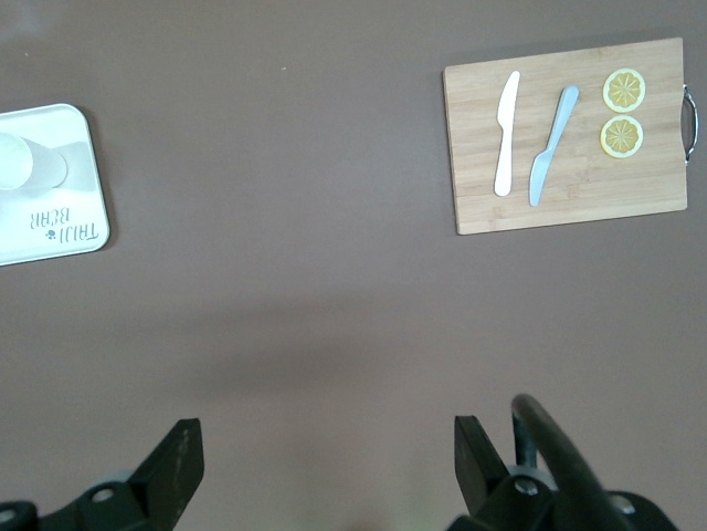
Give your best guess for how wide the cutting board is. About 32.9 cm.
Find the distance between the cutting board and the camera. About 60.8 cm.
